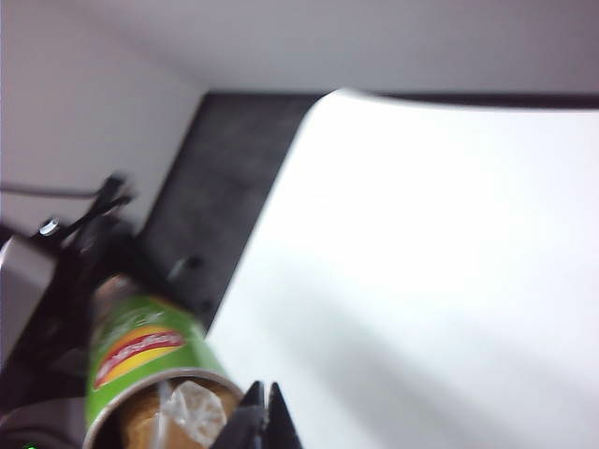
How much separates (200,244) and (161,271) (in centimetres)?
222.2

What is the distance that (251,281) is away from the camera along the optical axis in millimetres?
613

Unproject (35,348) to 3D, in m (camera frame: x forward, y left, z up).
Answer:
(0.239, 0.151, -0.070)

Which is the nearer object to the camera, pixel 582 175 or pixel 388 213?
pixel 582 175

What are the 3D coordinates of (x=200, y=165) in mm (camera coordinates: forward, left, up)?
(2869, 702, 392)

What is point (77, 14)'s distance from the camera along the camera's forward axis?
2221 mm

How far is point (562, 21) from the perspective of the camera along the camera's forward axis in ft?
2.57

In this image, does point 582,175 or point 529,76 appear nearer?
point 582,175

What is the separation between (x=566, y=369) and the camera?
0.27 m

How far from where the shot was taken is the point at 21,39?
2.13 metres

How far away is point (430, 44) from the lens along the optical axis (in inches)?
41.30

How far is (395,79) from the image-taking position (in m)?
1.34

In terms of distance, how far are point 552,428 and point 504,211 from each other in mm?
156

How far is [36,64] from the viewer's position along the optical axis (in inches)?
86.61

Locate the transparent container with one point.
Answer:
[193, 408]

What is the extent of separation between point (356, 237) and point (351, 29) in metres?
0.86

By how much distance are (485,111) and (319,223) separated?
22.7 centimetres

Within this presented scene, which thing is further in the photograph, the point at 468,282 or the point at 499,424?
the point at 468,282

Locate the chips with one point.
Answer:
(139, 421)
